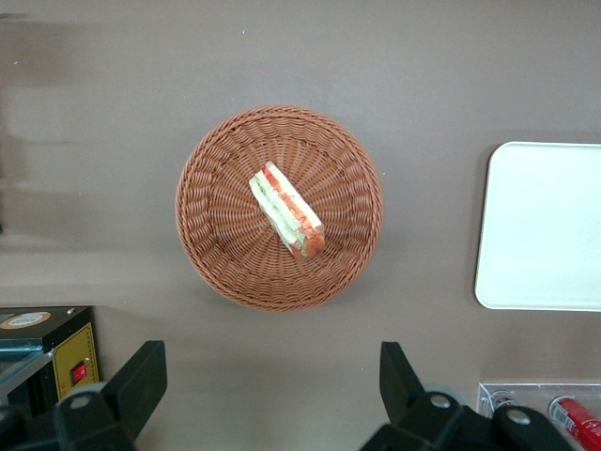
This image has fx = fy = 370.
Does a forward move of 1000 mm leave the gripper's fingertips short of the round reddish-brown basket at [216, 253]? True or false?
False
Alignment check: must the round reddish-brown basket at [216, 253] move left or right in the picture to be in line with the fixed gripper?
Right
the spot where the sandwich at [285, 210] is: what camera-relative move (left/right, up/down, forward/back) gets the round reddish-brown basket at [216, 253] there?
111 mm right, 59 mm up and 95 mm back
